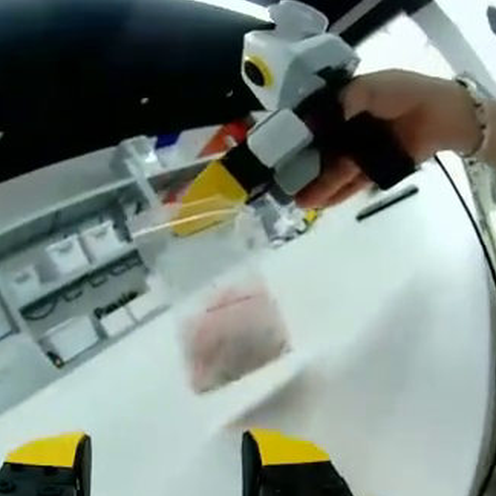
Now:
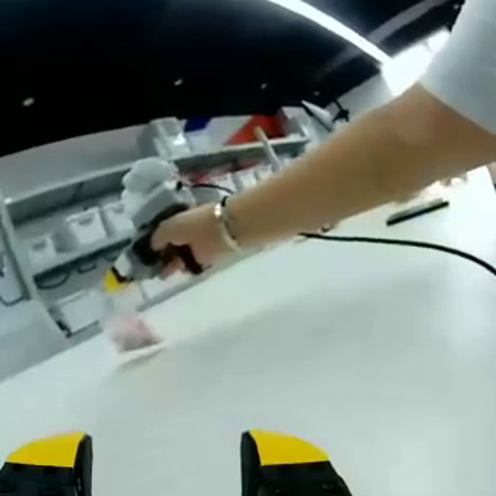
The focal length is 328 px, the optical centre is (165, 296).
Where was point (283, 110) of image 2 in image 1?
[252, 116]
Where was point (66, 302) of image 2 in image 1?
[55, 331]
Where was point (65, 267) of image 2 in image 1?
[50, 296]
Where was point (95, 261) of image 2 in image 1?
[80, 287]
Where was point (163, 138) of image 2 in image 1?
[134, 158]
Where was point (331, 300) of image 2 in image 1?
[303, 306]
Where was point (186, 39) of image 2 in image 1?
[147, 56]
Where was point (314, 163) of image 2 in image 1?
moved
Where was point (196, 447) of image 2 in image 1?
[165, 472]
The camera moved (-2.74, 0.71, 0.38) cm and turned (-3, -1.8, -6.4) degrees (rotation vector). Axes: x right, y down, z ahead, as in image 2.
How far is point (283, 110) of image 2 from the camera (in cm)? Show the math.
Same point in image 1: (252, 116)
Lens distortion: too large to triangulate
Depth ≈ 446.0 cm
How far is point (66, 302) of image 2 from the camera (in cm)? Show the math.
Same point in image 1: (55, 331)
Lens distortion: small
Corrected for the turn = (55, 331) rotated by (3, 1.8, 6.4) degrees = (64, 302)
Shift in x = 64 - 66 = -2 px, too small to triangulate
Depth ≈ 279.7 cm
